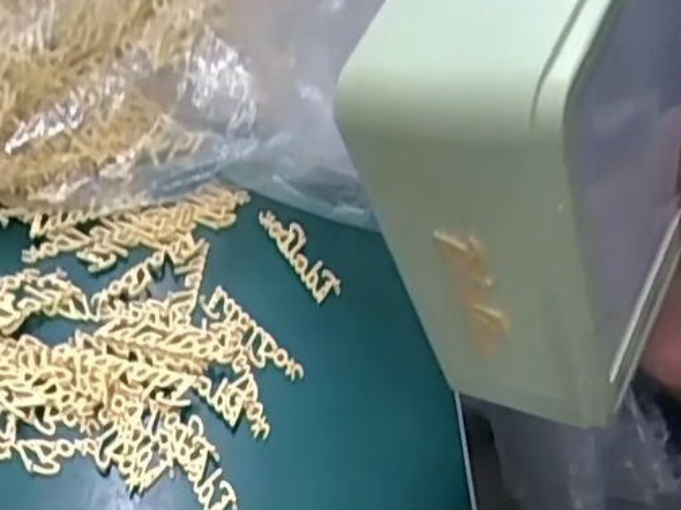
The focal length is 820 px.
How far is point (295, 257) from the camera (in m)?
0.360
